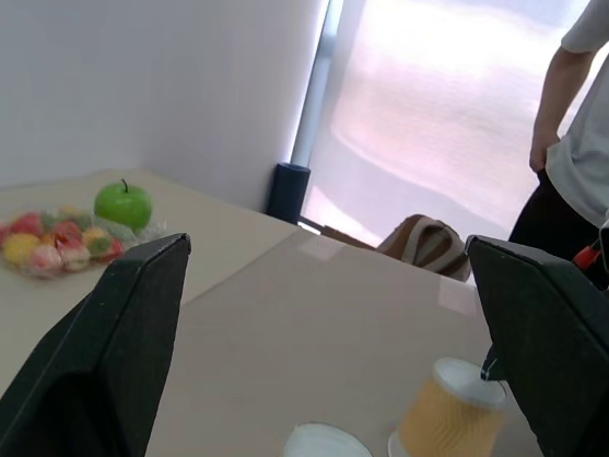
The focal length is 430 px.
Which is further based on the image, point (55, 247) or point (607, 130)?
point (607, 130)

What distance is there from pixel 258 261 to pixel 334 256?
0.155 metres

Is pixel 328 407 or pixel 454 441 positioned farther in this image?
pixel 328 407

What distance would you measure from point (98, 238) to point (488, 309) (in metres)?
0.520

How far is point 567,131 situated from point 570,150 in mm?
48

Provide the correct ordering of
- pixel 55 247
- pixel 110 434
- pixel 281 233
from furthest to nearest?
pixel 281 233, pixel 55 247, pixel 110 434

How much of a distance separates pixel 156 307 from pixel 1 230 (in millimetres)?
516

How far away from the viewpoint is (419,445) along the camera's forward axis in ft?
1.049

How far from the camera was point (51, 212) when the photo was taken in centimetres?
53.2

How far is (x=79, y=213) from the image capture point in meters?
0.549

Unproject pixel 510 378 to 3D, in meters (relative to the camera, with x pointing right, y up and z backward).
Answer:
(0.039, -0.029, -0.084)

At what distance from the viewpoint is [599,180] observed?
912mm

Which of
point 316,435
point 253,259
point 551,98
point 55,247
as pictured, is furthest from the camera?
point 551,98

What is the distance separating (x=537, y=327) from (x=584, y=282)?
0.036 feet

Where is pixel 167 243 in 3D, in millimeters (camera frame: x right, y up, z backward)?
(-28, -3, -88)

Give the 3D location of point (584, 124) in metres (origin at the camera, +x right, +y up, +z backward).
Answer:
(0.598, 0.224, -0.929)

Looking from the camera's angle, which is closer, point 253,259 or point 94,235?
point 94,235

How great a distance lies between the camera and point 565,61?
981mm

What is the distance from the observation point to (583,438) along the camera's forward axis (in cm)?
6.7

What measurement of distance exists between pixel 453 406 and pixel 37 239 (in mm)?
465

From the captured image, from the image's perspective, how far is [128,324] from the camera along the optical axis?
6.7 cm

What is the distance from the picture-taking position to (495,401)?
1.005ft

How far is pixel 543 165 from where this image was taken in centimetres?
101.4
